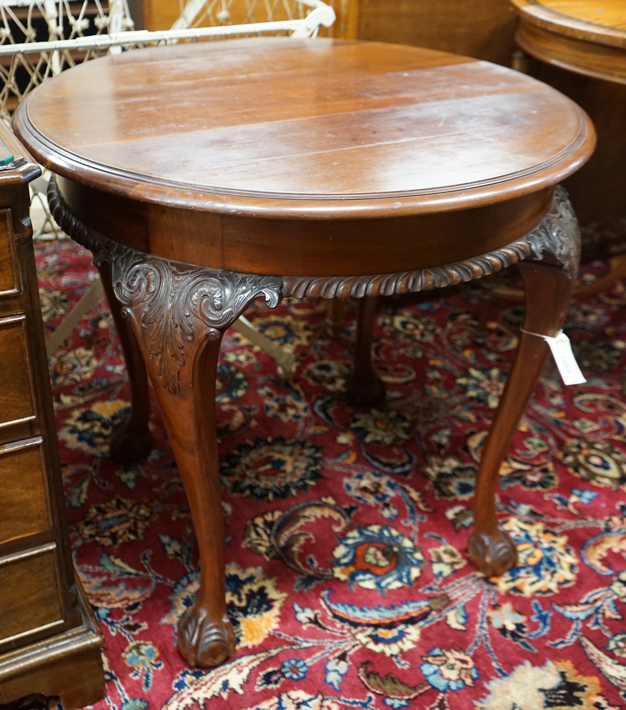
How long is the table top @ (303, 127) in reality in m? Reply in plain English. Probably 0.87 meters.
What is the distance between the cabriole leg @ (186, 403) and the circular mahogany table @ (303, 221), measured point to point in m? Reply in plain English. My estimate is 0.32 meters.
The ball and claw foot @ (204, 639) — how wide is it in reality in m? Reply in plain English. Roughly 0.10 meters.
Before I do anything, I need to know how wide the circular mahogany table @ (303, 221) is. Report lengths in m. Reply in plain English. That'd be about 0.88 meters.
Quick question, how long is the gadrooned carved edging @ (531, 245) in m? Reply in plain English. It's about 0.72 meters long.
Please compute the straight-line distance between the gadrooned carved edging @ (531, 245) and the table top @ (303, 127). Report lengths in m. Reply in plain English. 0.39 meters or so.
